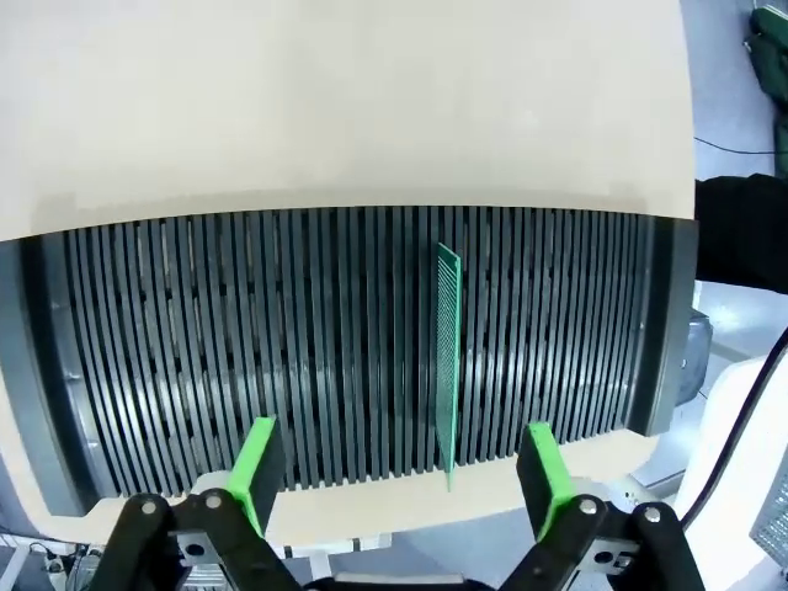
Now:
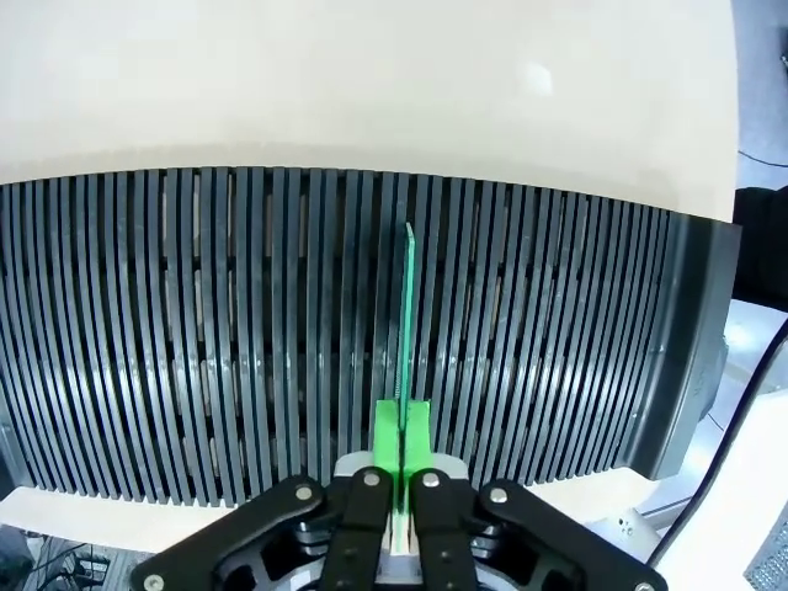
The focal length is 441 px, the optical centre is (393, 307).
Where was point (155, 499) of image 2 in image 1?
hidden
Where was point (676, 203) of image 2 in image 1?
[644, 207]
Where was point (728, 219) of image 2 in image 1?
[689, 216]
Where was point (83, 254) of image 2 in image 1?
[176, 283]
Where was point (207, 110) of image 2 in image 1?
[272, 161]
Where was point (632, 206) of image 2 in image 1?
[607, 214]
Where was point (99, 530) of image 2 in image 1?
hidden
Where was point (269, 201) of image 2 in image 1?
[334, 233]
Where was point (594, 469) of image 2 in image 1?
[597, 431]
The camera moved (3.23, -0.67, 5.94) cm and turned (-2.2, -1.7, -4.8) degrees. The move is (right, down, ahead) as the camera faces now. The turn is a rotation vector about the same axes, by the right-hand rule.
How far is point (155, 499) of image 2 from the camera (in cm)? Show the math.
Match in image 1: hidden, so can't triangulate
Estimated depth ≈ 21.2 cm
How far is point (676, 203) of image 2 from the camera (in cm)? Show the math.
Match in image 1: (644, 207)
Lens distortion: too large to triangulate
Estimated depth ≈ 24.7 cm
